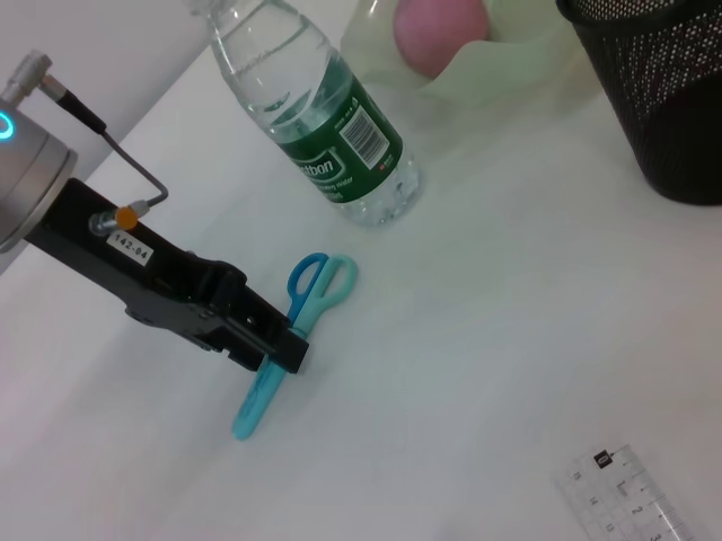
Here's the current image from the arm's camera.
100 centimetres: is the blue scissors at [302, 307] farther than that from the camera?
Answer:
No
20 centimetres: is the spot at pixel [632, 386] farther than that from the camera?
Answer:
Yes
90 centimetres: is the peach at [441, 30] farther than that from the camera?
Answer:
No
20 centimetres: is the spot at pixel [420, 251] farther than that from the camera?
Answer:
Yes
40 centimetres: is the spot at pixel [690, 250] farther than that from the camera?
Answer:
No
